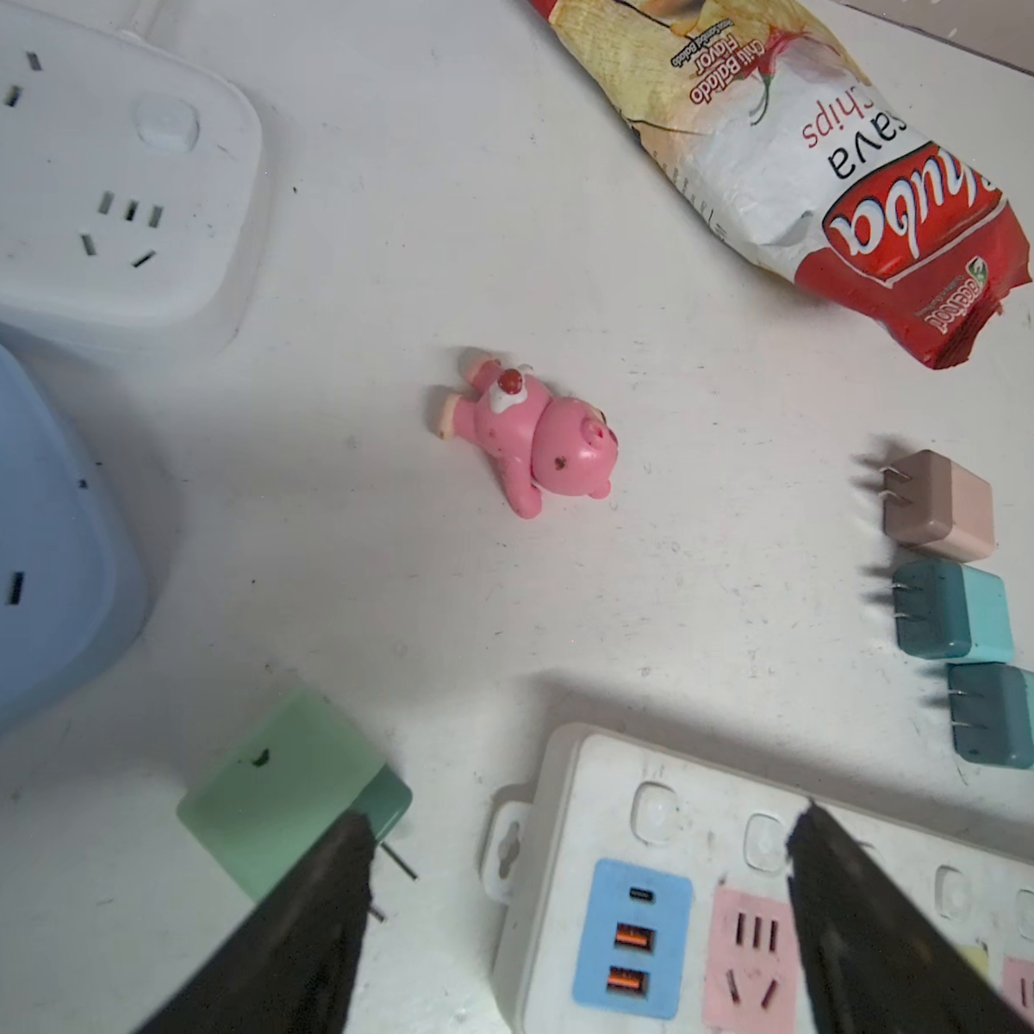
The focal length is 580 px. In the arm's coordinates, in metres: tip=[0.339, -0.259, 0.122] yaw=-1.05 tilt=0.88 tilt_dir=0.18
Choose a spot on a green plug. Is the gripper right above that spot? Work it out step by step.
Green plug: at (283, 787)
Where the gripper would land: (445, 785)
Gap right in the image ≈ -0.047 m
Gap up in the image ≈ 0.003 m
Image right, in the arm's axes = (cos(yaw), sin(yaw)) = (cos(-1.05), sin(-1.05)) = (0.498, -0.867)
Image up, in the arm's axes = (-sin(yaw), cos(yaw)) = (0.867, 0.498)
Move = gap right × image right + gap up × image up = -0.047 × (0.498, -0.867) + 0.003 × (0.867, 0.498) = (-0.021, 0.042) m
Target = tip + move = (0.339, -0.259) + (-0.021, 0.042) = (0.318, -0.217) m
Length of the move = √((-0.021)² + 0.042²) = 0.047 m
Lined up (within 0.02 m)? 0.047 ≥ 0.02, so no
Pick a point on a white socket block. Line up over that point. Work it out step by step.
White socket block: at (42, 171)
Where the gripper would land: (445, 785)
Gap right in the image ≈ -0.133 m
Gap up in the image ≈ 0.157 m
Image right, in the arm's axes = (cos(yaw), sin(yaw)) = (cos(-1.05), sin(-1.05)) = (0.498, -0.867)
Image up, in the arm's axes = (-sin(yaw), cos(yaw)) = (0.867, 0.498)
Move = gap right × image right + gap up × image up = -0.133 × (0.498, -0.867) + 0.157 × (0.867, 0.498) = (0.070, 0.193) m
Target = tip + move = (0.339, -0.259) + (0.070, 0.193) = (0.409, -0.066) m
Length of the move = √(0.070² + 0.193²) = 0.205 m
Lined up before the move (within 0.02 m)? 0.205 ≥ 0.02, so no
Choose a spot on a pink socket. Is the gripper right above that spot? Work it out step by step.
Pink socket: at (753, 949)
Where the gripper would land: (445, 785)
Gap right in the image ≈ 0.093 m
Gap up in the image ≈ -0.045 m
Image right, in the arm's axes = (cos(yaw), sin(yaw)) = (cos(-1.05), sin(-1.05)) = (0.498, -0.867)
Image up, in the arm's axes = (-sin(yaw), cos(yaw)) = (0.867, 0.498)
Move = gap right × image right + gap up × image up = 0.093 × (0.498, -0.867) + (-0.045) × (0.867, 0.498) = (0.007, -0.103) m
Target = tip + move = (0.339, -0.259) + (0.007, -0.103) = (0.346, -0.362) m
Length of the move = √(0.007² + (-0.103)²) = 0.103 m
Lined up (within 0.02 m)? 0.103 ≥ 0.02, so no
